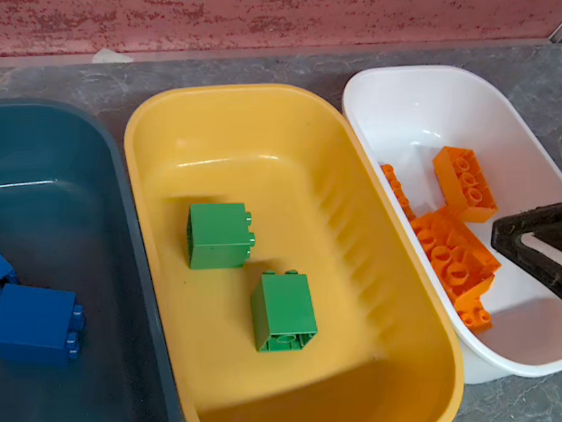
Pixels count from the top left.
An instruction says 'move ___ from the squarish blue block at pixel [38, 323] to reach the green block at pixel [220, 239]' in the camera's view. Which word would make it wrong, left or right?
Left
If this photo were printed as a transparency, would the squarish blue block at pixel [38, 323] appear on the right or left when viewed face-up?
Left
